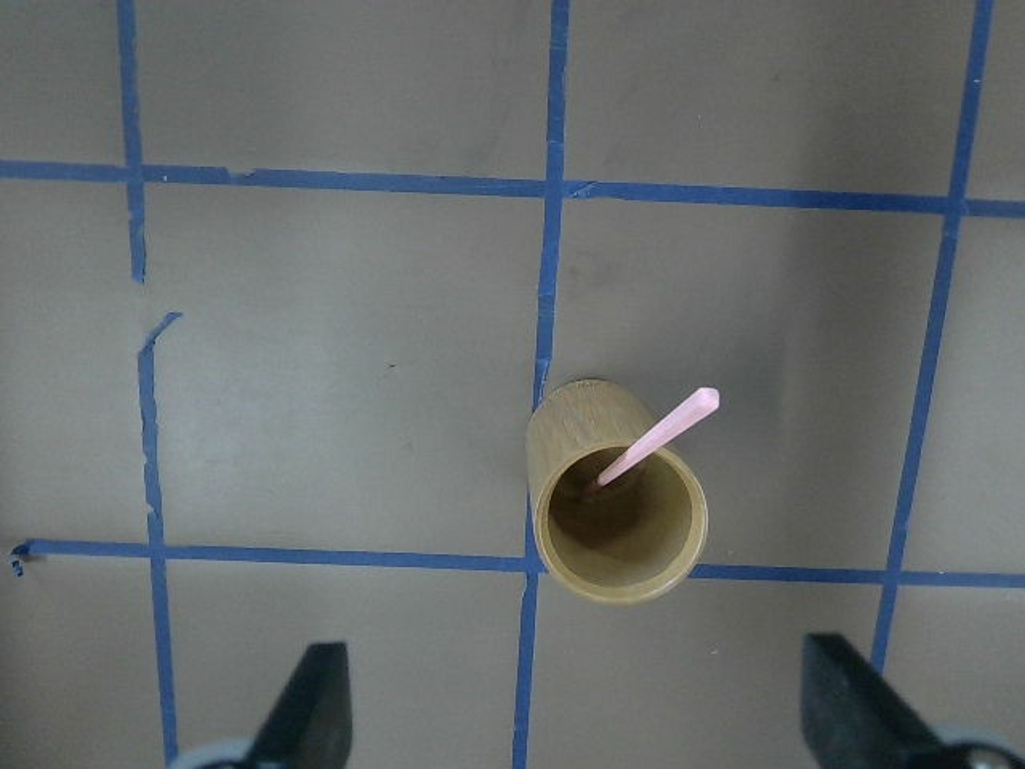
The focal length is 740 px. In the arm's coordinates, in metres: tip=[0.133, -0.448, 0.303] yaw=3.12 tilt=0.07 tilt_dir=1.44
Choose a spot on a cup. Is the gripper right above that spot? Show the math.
Cup: pixel (620, 540)
Spot straight below the gripper: (541, 410)
Error right in the picture ~ 0.041 m
Error up in the picture ~ -0.065 m
Picture right, in the arm's axes = (cos(yaw), sin(yaw)) = (cos(3.12), sin(3.12)) = (-1.000, 0.022)
Picture up, in the arm's axes = (-sin(yaw), cos(yaw)) = (-0.022, -1.000)
Move = error right * picture right + error up * picture up = 0.041 * (-1.000, 0.022) + (-0.065) * (-0.022, -1.000) = (-0.040, 0.066) m
Goal = tip + move = (0.133, -0.448) + (-0.040, 0.066) = (0.093, -0.382) m
Distance to move = sqrt((-0.040)**2 + 0.066**2) = 0.077 m
Lined up (within 0.02 m)? 0.077 >= 0.02, so no
